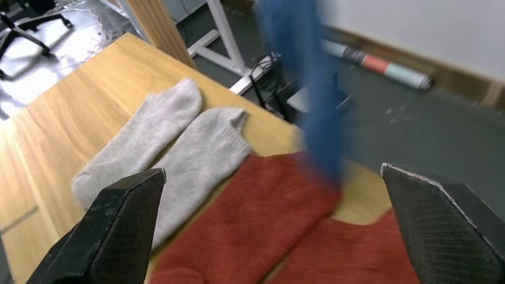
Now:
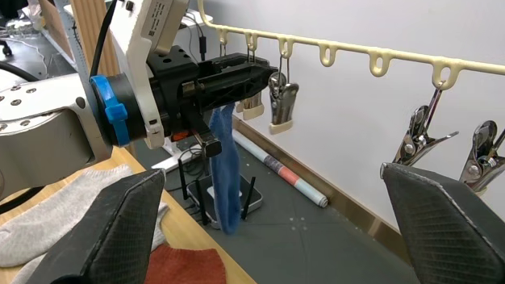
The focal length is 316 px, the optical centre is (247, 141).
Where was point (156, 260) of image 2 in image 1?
[248, 173]
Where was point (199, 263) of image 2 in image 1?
[301, 167]
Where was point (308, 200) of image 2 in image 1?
[405, 87]
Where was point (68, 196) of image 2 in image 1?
[136, 127]
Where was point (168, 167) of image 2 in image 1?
[240, 89]
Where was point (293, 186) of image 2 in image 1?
[383, 76]
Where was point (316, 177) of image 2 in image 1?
[411, 56]
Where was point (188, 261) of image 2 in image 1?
[286, 168]
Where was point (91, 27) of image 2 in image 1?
out of view
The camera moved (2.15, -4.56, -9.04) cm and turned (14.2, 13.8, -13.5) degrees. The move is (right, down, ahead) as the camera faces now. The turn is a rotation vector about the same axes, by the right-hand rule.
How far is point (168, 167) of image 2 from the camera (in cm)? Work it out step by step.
In image 1: (240, 89)
Lens distortion: small
Without the rotation = (240, 89) rotated by (-14.2, -13.8, 13.5) degrees = (166, 158)
Shift in y = 158 - 167 = -9 px, too small to triangulate
Depth: about 130.5 cm
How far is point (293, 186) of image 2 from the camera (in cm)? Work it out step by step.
In image 1: (383, 76)
Lens distortion: small
Without the rotation = (383, 76) rotated by (-14.2, -13.8, 13.5) degrees = (301, 179)
Shift in x = 301 - 293 = 8 px, too small to triangulate
Depth: about 127.2 cm
